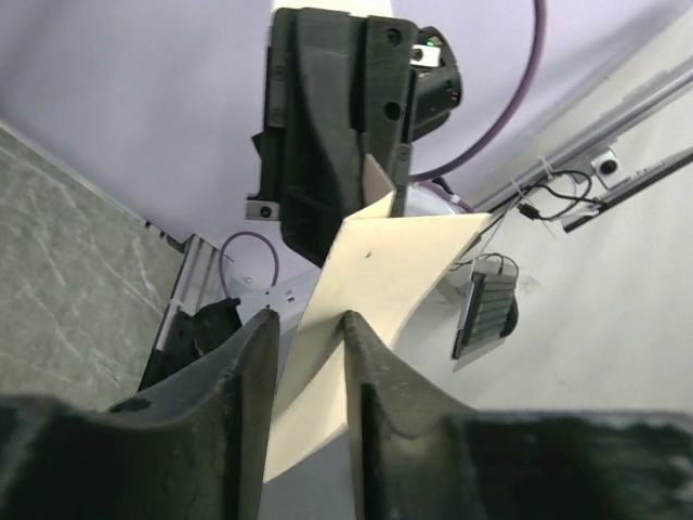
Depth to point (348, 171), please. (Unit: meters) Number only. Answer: 0.177
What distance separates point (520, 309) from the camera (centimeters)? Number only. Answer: 131.7
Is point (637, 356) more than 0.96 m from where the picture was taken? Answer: Yep
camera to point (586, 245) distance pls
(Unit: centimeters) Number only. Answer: 118.0
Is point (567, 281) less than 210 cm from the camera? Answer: Yep
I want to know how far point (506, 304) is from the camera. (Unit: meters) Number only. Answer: 0.991
